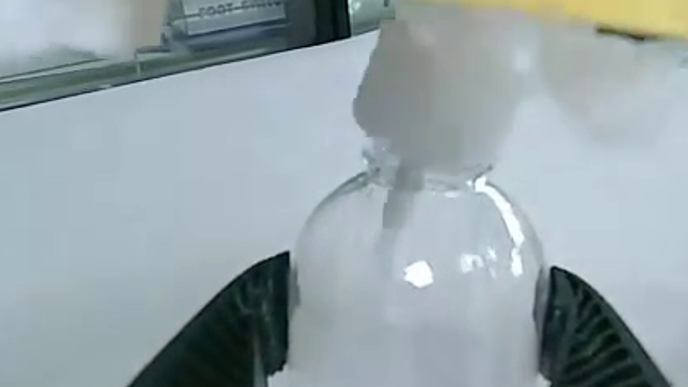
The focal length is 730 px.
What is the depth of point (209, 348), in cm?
10.6
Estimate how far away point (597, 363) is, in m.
0.106
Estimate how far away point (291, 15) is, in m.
0.783
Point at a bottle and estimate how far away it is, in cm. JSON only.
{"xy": [417, 296], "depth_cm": 11.2}
